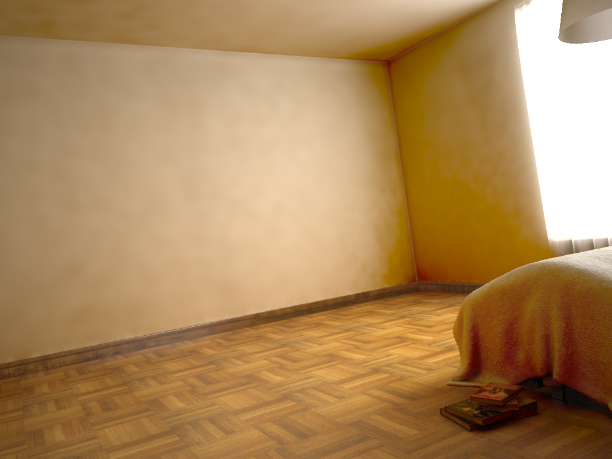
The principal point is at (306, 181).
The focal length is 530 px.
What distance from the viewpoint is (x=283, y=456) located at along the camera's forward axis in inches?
69.5

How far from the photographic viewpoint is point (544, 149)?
402 cm

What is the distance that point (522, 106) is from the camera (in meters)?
4.30

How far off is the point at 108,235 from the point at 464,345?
9.44 ft

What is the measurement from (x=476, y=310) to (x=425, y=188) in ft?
10.2

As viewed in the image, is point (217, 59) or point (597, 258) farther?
point (217, 59)

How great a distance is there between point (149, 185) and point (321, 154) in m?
1.70

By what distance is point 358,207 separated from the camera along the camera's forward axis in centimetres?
530

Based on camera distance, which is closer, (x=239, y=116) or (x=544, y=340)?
(x=544, y=340)

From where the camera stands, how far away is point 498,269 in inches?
181

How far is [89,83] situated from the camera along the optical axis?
13.8ft

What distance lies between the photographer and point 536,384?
6.91 ft

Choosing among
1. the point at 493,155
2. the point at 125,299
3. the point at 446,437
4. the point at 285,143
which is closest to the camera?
the point at 446,437

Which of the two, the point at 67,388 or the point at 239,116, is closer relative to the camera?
the point at 67,388

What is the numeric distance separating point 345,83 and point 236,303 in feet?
8.10

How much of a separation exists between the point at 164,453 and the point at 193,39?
11.1 ft

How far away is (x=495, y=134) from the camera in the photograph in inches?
179

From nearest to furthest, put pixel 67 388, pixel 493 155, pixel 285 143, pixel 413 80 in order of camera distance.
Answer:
pixel 67 388 → pixel 493 155 → pixel 285 143 → pixel 413 80

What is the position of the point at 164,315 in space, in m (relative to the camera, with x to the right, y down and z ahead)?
(-1.14, 1.07, 4.23)

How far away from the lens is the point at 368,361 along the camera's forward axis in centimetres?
288

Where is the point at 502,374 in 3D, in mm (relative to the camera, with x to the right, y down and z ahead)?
(818, 799, 2193)

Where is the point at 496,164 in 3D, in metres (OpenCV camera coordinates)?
(1.65, -0.15, 4.55)

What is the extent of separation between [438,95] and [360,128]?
85cm
